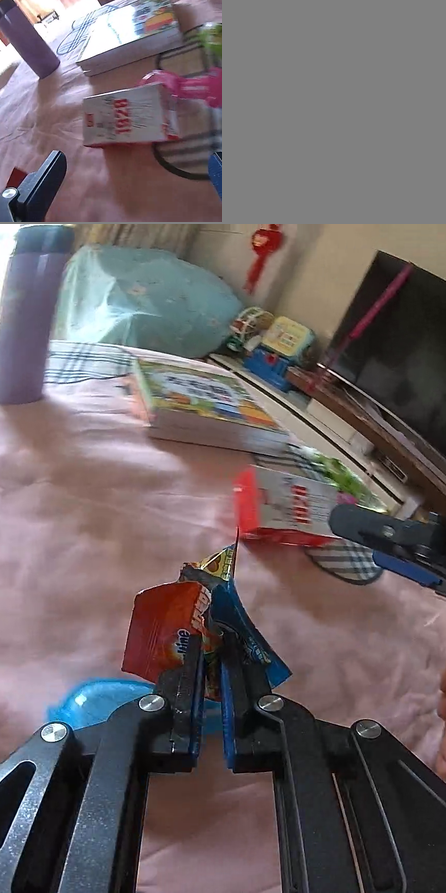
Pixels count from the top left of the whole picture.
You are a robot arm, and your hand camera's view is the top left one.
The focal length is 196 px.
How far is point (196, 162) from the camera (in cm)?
14.8
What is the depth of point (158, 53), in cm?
26.0
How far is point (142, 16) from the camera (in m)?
0.304
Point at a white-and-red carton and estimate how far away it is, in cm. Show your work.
Location: (129, 116)
Edges: (127, 89), (131, 143)
Size in pixels = √((131 − 127)² + (143 − 89)²) = 54 px
Real size ≈ 4.7 cm
Depth = focal length × real size / size in pixels = 196 × 4.7 / 54 = 17.1 cm
